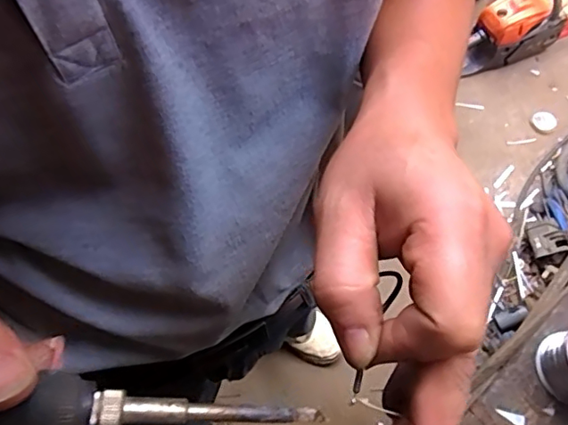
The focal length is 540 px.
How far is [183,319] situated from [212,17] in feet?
0.647

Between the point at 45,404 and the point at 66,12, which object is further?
the point at 66,12

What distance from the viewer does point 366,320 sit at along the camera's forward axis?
19.1cm

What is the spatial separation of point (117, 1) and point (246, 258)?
0.570 ft

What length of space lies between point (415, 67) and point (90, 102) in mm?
148

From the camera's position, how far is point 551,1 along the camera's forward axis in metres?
1.248

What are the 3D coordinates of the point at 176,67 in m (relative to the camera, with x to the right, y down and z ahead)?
(-0.047, -0.064, 0.240)

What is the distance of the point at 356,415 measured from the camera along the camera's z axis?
109.5 cm

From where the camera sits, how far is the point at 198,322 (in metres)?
0.356

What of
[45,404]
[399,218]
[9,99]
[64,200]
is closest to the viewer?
[45,404]

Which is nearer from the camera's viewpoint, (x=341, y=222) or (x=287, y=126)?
(x=341, y=222)

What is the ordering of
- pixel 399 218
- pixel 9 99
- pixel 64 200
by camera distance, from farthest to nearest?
pixel 64 200 > pixel 9 99 > pixel 399 218

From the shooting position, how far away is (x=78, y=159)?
0.271 metres

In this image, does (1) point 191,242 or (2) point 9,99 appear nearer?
(2) point 9,99

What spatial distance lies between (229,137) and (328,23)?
0.077 metres

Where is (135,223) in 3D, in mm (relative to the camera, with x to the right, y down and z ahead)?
(-82, 6, 304)

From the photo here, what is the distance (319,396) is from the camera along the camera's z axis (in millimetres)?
1129

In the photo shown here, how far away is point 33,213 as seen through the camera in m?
0.305

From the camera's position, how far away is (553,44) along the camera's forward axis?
1432 millimetres

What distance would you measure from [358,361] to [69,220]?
0.192m

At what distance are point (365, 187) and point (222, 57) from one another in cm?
9.8

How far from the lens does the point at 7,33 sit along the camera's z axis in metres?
0.196

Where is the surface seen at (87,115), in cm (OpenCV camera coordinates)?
(-8.6, -4.3, 24.2)
